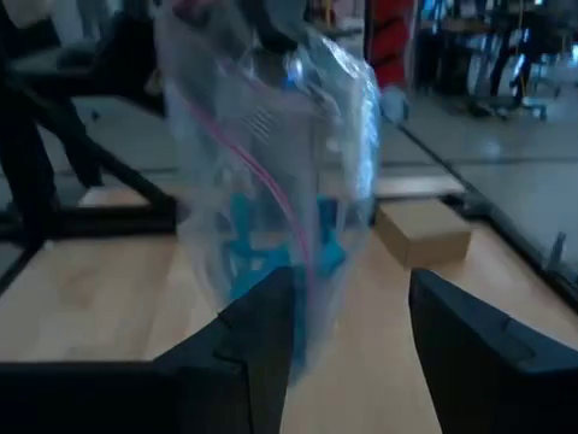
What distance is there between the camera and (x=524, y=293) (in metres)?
0.504

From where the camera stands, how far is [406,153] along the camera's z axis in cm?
325.3

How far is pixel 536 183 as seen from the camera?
270.9 centimetres

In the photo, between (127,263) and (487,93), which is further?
(487,93)

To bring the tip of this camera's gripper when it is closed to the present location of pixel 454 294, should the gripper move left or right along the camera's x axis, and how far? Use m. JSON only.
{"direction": "right", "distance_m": 0.019}

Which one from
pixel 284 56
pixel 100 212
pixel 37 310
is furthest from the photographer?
pixel 100 212

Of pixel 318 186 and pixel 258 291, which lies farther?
pixel 318 186

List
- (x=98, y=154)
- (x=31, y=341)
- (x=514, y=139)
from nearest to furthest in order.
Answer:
(x=31, y=341)
(x=98, y=154)
(x=514, y=139)

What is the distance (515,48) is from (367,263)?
4.740 metres

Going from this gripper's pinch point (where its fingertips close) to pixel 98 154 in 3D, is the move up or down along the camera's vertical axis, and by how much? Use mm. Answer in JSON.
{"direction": "up", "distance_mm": 107}

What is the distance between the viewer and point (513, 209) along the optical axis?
94.10 inches

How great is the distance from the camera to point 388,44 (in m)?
3.611

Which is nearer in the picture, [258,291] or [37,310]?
[258,291]

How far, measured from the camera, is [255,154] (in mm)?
126

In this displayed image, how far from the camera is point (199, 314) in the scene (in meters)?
0.483

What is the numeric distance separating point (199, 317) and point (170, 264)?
0.128 metres

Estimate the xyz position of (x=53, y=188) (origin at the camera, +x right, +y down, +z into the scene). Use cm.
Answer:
(-37.0, -4.4, 63.2)

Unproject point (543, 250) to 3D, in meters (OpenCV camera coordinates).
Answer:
(0.381, 0.050, 0.561)

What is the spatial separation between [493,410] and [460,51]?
515.6 cm

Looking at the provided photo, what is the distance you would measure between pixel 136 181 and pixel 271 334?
1.887ft

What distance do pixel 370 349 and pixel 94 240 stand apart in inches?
18.09

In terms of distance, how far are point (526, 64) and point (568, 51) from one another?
833 mm

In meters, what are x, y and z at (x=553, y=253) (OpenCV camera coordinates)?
(0.376, 0.052, 0.532)

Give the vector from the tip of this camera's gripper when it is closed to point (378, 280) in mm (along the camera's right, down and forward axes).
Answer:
(108, 69, 429)

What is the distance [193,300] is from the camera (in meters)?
0.505

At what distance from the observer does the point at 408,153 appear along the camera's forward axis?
325.2 cm

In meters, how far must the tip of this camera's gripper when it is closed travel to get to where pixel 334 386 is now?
0.319
